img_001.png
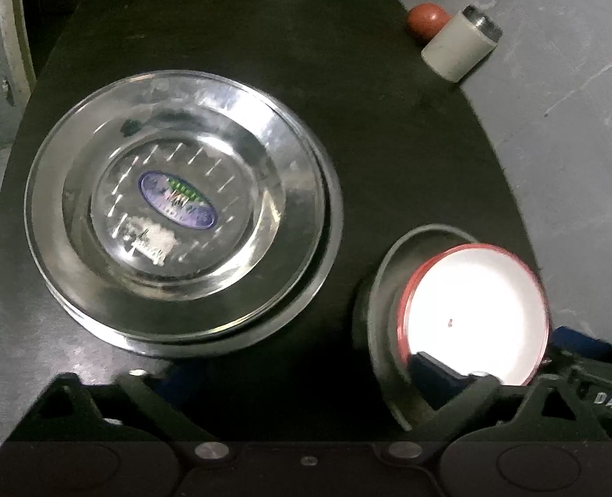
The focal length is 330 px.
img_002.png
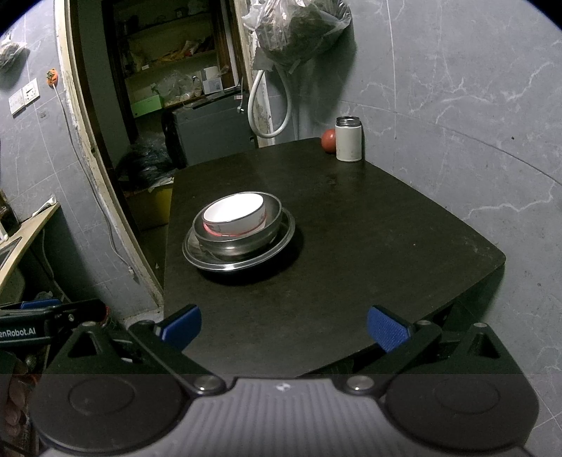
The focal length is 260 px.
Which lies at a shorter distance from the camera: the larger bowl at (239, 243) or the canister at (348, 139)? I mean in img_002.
the larger bowl
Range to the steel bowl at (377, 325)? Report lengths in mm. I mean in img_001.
about 150 mm
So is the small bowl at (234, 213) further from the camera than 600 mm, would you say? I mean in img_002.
no
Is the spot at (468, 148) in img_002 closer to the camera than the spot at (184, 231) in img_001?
no
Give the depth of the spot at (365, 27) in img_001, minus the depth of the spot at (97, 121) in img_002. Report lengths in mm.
-463 mm
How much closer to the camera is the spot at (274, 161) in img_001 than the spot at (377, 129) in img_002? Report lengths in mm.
347 mm
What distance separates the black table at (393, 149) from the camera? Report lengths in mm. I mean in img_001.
about 271 mm
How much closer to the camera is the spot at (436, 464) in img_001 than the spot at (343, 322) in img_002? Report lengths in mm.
215 mm
